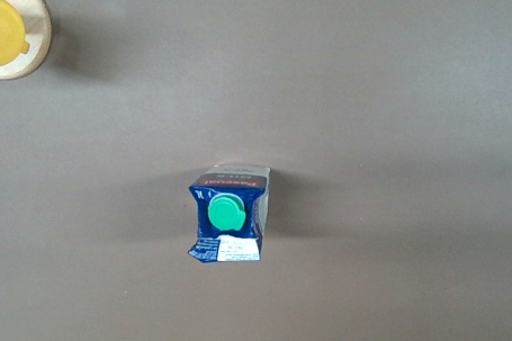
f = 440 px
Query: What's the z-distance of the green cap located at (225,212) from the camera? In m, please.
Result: 0.395 meters
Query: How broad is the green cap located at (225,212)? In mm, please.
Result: 34 millimeters
